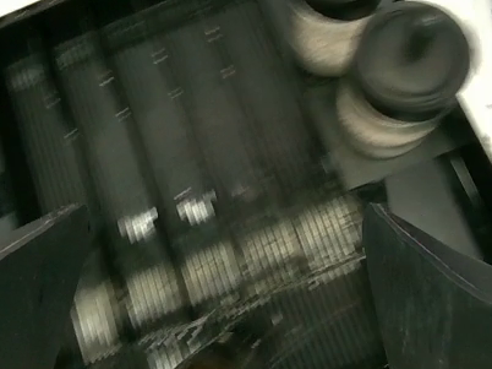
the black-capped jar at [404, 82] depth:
0.244 meters
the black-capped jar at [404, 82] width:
0.057 meters
